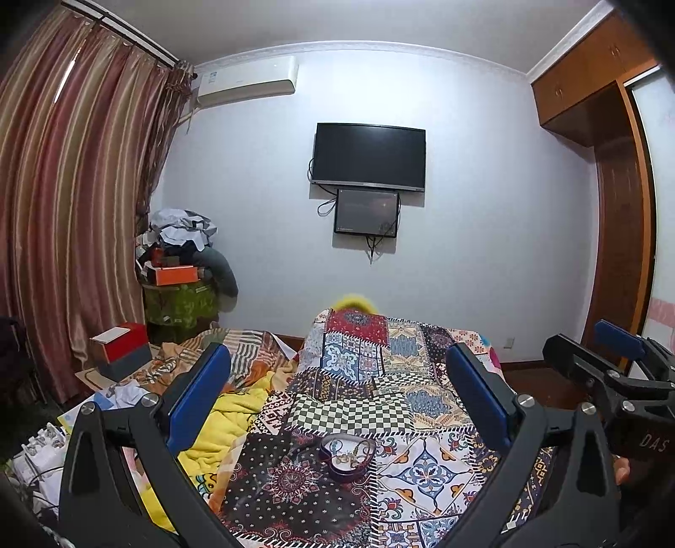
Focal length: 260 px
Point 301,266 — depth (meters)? It's roughly 1.756m from the lens.
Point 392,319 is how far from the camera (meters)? That's 1.062m.
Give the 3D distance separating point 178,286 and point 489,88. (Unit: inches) Around 105.2in, point to point.
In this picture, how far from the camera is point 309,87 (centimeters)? Somewhere near 156.6cm.
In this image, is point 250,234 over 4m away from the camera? Nope
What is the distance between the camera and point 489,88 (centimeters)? It's 140.3cm away.
